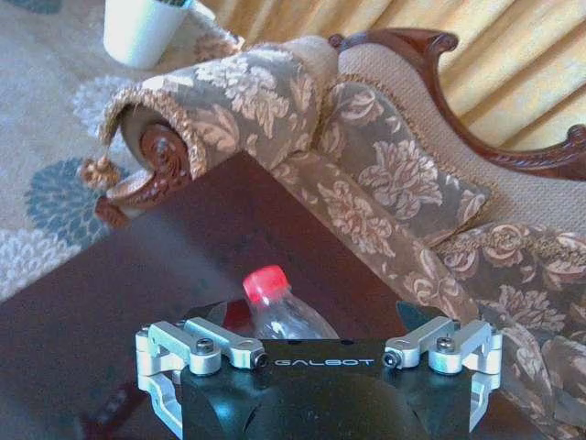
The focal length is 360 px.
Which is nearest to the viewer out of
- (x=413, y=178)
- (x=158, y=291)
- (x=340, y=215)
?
(x=158, y=291)

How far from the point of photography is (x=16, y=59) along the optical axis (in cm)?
129.9

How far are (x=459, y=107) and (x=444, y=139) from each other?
2.005 ft

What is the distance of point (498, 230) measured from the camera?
1.25m

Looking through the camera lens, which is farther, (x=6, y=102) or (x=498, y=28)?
(x=498, y=28)

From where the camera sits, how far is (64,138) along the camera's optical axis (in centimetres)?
122.7

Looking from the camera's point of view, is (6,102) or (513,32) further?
(513,32)

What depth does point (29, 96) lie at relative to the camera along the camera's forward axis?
1243 mm

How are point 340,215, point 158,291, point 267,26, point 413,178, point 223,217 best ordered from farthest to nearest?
1. point 267,26
2. point 413,178
3. point 340,215
4. point 223,217
5. point 158,291

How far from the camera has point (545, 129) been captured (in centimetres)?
168.2

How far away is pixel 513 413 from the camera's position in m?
0.41

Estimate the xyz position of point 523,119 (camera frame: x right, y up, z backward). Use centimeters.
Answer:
(108.9, 50.4, -170.8)

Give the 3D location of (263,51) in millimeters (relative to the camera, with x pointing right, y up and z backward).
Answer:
(-95, 519, -1074)

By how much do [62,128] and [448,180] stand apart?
1.36 m

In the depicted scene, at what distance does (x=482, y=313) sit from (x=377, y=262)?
0.48 meters

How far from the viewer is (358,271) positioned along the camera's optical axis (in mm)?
398

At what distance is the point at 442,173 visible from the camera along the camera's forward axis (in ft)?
4.17

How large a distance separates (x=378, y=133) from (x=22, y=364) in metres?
1.16

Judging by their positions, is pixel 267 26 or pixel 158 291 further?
pixel 267 26

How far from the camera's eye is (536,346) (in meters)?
1.17

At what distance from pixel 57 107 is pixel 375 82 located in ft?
3.70

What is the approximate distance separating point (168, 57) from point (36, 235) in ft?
3.84

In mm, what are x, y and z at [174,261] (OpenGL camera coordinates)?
(-95, -29, -283)
